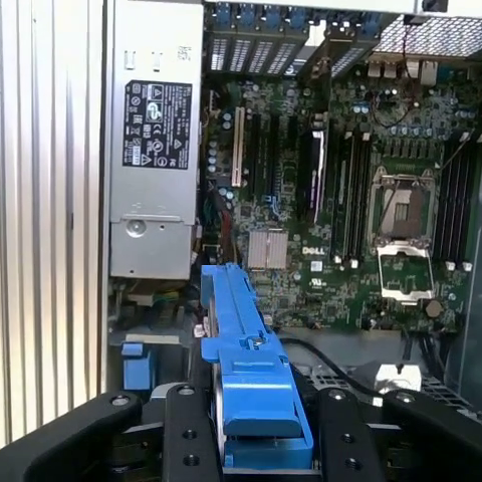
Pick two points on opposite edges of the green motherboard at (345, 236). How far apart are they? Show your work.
True span: about 29.6 cm
Edge pixels: (345, 78), (345, 328)
Span in pixels = 328 - 78 = 250 px
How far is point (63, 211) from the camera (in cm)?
49.7
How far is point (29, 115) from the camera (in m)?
0.480
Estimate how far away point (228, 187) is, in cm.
46.1
